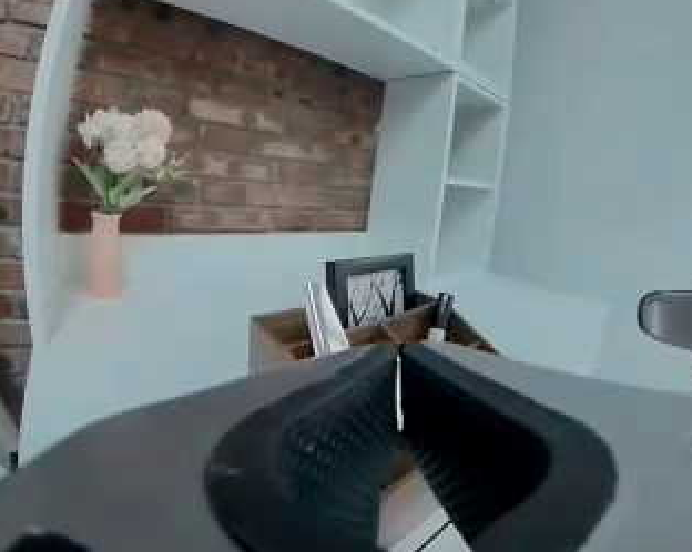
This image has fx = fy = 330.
| depth to point (267,362) | 267 mm |
| point (688,23) depth | 494 mm |
| estimated depth of point (100,260) | 484 mm |
| 3D dist point (260,47) to point (169,105) | 244 mm |
